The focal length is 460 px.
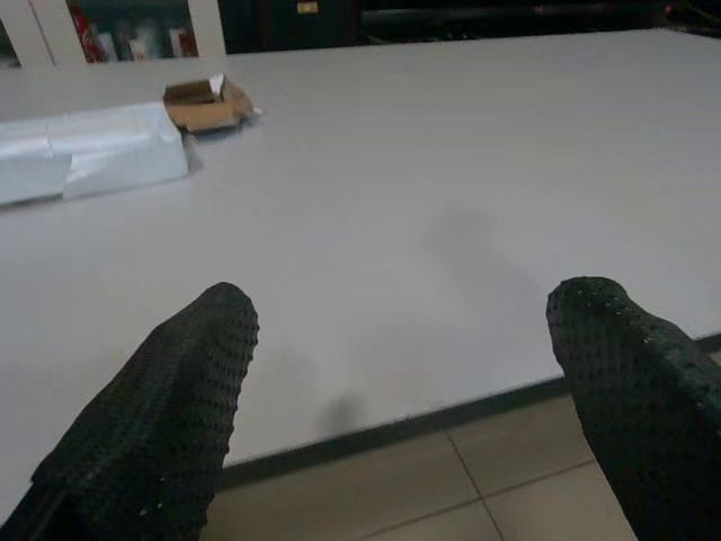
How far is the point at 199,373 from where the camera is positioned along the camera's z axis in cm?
7.2

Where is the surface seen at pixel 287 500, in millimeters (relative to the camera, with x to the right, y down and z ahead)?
(-30, 89, 179)

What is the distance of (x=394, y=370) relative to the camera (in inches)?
8.46

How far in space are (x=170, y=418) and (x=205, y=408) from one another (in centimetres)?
1.0

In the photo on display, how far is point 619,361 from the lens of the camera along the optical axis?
0.07 m

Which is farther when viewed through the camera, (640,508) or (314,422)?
(314,422)

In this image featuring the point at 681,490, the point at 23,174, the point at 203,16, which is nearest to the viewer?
the point at 681,490

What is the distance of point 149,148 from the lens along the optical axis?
35.7cm

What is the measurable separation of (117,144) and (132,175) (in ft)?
0.09

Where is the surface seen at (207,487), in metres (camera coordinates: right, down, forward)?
(-0.026, 0.035, 0.075)

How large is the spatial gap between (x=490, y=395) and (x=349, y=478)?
7.1 centimetres

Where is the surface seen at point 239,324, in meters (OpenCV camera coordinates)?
(-0.025, 0.010, 0.092)

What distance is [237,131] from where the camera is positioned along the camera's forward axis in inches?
18.50

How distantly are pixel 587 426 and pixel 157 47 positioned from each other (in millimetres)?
1256

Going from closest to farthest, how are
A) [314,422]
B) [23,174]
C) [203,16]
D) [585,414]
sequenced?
[585,414], [314,422], [23,174], [203,16]

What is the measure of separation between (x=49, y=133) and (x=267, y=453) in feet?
1.10

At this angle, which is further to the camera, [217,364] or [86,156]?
[86,156]

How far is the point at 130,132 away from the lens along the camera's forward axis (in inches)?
14.69

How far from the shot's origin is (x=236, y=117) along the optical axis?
45.2cm

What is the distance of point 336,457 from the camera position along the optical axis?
0.638 ft

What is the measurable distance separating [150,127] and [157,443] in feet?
1.25

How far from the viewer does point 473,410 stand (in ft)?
0.67

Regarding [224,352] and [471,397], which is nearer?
[224,352]
